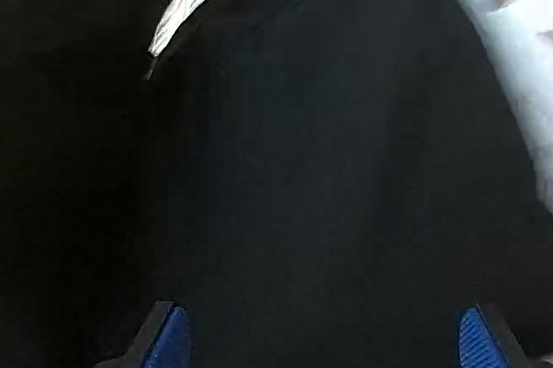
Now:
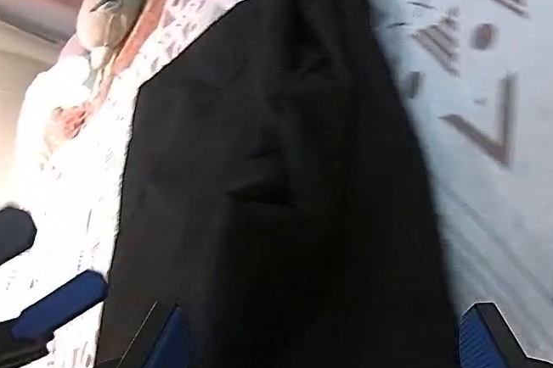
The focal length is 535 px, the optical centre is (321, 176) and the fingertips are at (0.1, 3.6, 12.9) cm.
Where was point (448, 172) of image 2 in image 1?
[552, 96]
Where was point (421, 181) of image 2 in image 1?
[507, 114]
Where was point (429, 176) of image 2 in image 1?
[523, 103]
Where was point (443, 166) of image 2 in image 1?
[545, 89]
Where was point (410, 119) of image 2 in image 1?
[491, 37]
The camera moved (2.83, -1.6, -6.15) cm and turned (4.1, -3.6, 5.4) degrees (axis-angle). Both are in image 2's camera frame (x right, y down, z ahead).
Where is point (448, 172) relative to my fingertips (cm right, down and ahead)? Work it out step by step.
Match in image 1: (552, 96)
Lens distortion: large, but it has little effect on this depth
Corrected for the turn = (552, 96) rotated by (-4.1, 3.6, -5.4) degrees = (583, 110)
Shift in x = 583 − 448 = 135 px
Pixels from centre = 583 − 321 = 262 px
Depth = (focal length × move right − pixels from centre × move ahead) ÷ shift = (535 × 2.83 − 262 × (-6.15)) ÷ 135 = (1514.05 − (-1611.3)) ÷ 135 = 3125.35 ÷ 135 = 23.2 cm
Right of the camera = (x − centre x) × depth ÷ focal length = (448 − 321) × 23.2 ÷ 535 = 5.5 cm
Down from the camera = (y − centre y) × depth ÷ focal length = (172 − 176) × 23.2 ÷ 535 = -0.2 cm
Offset = (right, down, depth) − fingertips = (5.5, -0.2, 23.2) − (0.1, 3.6, 12.9) = (5.4, -3.8, 10.3) cm
Between the fingers? no
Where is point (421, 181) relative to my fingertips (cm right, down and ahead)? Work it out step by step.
Match in image 1: (507, 114)
Lens distortion: small
Corrected for the turn = (507, 114) rotated by (-4.1, 3.6, -5.4) degrees = (539, 132)
Shift in x = 539 − 421 = 118 px
Pixels from centre = 539 − 321 = 218 px
Depth = (focal length × move right − pixels from centre × move ahead) ÷ shift = (535 × 2.83 − 218 × (-6.15)) ÷ 118 = (1514.05 − (-1340.7)) ÷ 118 = 2854.75 ÷ 118 = 24.2 cm
Right of the camera = (x − centre x) × depth ÷ focal length = (421 − 321) × 24.2 ÷ 535 = 4.5 cm
Down from the camera = (y − centre y) × depth ÷ focal length = (181 − 176) × 24.2 ÷ 535 = 0.2 cm
Offset = (right, down, depth) − fingertips = (4.5, 0.2, 24.2) − (0.1, 3.6, 12.9) = (4.4, -3.4, 11.3) cm
Between the fingers? no
